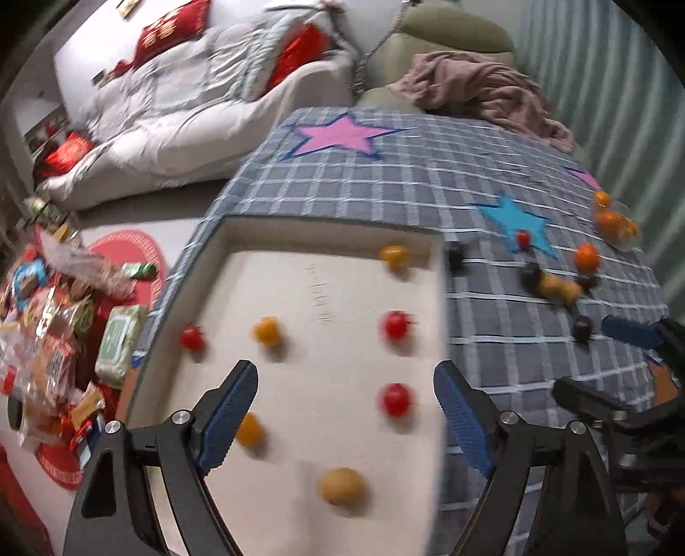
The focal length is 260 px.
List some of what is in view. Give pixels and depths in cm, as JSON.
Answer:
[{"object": "yellow tomato", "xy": [266, 332], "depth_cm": 17.7}, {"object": "red tomato", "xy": [396, 325], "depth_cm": 18.0}, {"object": "tray", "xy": [439, 300], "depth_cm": 18.8}]

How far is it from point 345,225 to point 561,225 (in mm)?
315

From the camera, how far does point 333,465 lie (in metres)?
0.142

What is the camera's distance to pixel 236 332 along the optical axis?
197 millimetres

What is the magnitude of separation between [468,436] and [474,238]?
0.231m

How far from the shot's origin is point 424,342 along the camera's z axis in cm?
19.0

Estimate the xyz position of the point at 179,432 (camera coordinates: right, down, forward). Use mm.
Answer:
(-51, 43, 61)

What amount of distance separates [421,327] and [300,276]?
11.0 centimetres

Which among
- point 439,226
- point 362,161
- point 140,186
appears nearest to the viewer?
point 439,226

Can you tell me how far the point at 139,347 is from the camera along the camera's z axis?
0.182 metres

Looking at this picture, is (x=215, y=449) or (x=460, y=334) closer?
(x=215, y=449)

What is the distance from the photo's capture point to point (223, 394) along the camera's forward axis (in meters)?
0.081

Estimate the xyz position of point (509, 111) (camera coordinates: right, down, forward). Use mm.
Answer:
(589, -652, 645)

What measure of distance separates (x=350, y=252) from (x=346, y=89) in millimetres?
790

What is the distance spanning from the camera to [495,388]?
0.550 feet

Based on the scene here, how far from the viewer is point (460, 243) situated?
0.227 metres

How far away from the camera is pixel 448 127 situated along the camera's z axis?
1.459ft

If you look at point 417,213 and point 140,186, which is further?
point 140,186
